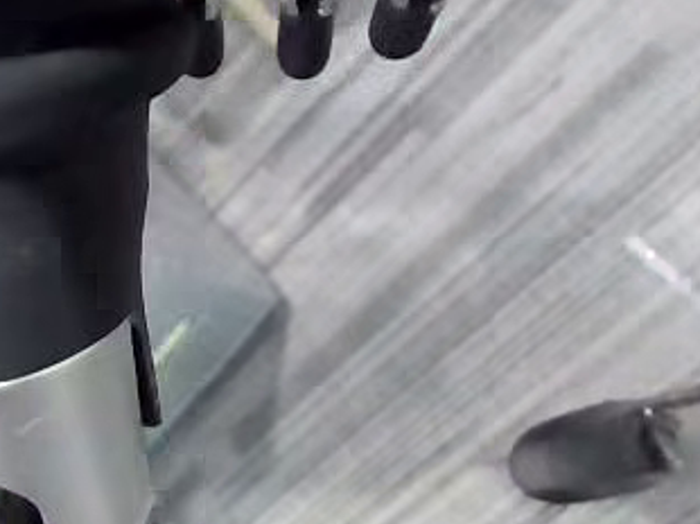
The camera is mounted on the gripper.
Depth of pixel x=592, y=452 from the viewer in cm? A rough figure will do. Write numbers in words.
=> Sixty-two centimetres
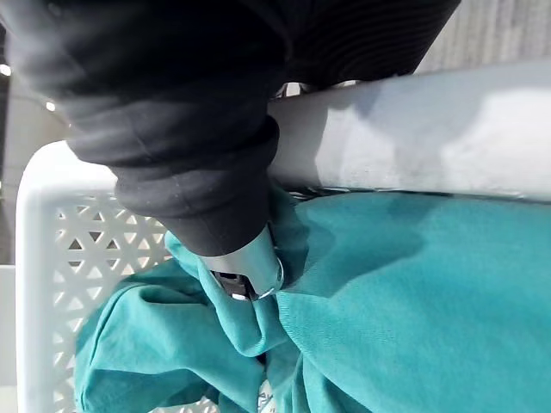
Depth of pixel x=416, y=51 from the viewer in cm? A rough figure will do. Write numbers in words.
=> Eight centimetres
